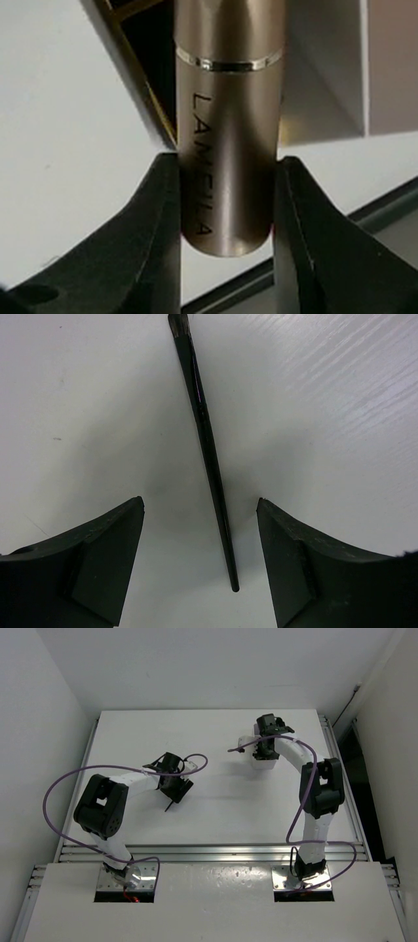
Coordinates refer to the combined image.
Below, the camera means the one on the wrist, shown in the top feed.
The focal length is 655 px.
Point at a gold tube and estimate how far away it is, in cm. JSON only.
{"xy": [229, 45], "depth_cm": 11.4}
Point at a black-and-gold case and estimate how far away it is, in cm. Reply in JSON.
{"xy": [133, 20], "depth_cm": 13.8}
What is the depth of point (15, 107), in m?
0.229
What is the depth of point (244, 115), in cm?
12.2
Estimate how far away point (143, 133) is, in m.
0.273
